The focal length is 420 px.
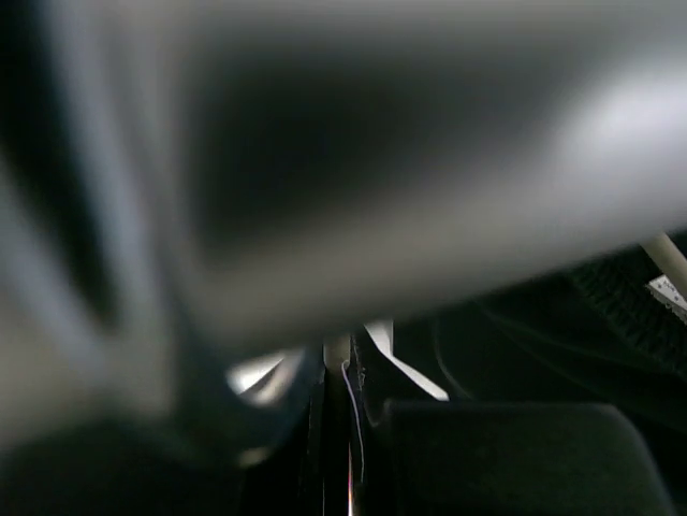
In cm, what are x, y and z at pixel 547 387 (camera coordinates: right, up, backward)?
(13.3, -8.2, -27.3)

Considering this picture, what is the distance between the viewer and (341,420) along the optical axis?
0.295 ft

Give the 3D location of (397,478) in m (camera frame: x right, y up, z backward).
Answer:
(0.006, -0.023, -0.044)

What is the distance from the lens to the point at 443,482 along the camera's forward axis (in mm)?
29

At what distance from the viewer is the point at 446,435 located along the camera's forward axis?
0.032 metres

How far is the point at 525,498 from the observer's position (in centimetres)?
3.1

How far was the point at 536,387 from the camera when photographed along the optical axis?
11.11 inches

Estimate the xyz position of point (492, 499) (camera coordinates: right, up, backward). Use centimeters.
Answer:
(1.1, -1.8, -3.1)

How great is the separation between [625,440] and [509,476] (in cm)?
1.0

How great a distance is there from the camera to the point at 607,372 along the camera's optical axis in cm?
22.5

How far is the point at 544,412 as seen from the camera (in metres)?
0.033

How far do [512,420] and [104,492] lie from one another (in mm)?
30

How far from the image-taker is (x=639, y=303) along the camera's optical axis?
19.2 centimetres

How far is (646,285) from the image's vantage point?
0.622ft
